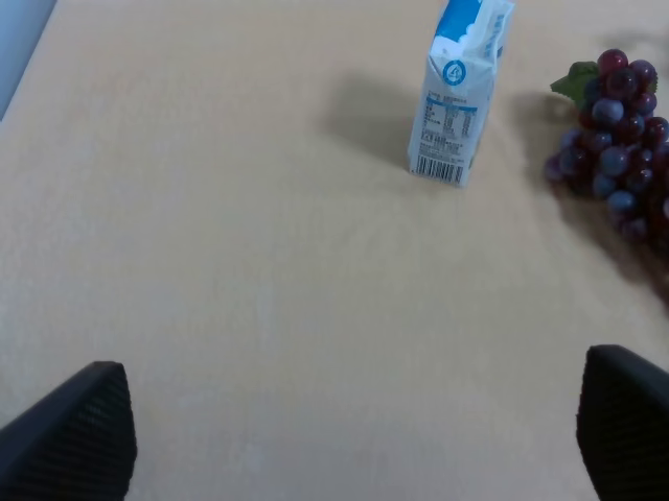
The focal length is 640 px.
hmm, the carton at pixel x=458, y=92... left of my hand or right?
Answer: right
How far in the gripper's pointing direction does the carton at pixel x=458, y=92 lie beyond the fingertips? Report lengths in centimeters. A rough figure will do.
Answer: It's 29 centimeters.
